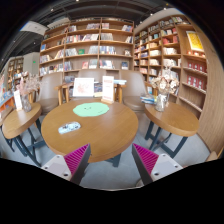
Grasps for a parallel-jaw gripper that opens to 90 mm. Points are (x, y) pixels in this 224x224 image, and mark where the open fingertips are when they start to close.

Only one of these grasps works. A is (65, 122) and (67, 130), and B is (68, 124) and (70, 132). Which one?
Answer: B

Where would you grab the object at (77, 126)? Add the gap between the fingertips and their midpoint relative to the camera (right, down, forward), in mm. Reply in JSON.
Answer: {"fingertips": [[58, 127], [68, 134]], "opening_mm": 85, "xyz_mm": [-233, 92, 361]}

